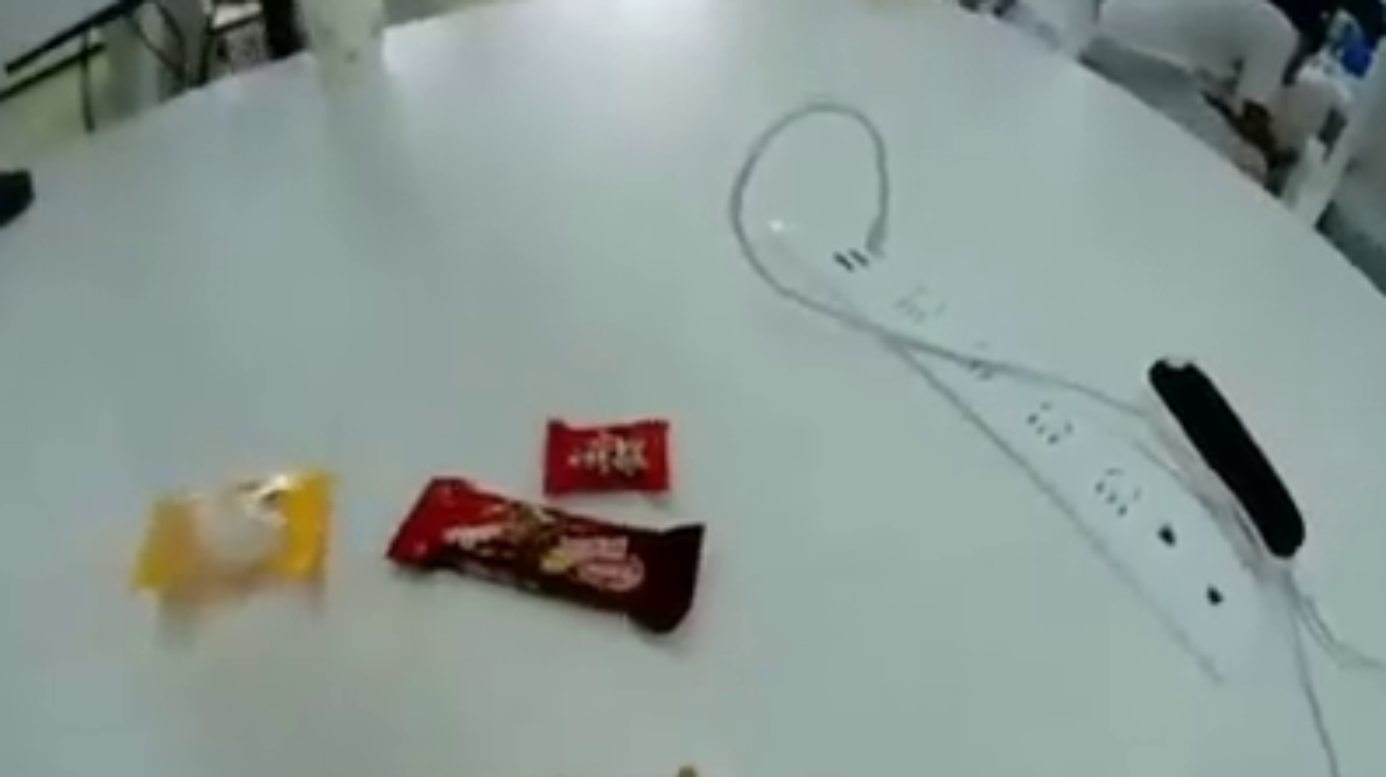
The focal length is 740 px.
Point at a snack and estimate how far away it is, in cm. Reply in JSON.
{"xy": [603, 565], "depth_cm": 22.2}
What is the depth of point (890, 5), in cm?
69.3
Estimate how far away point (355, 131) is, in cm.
42.7
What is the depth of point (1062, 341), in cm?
32.2
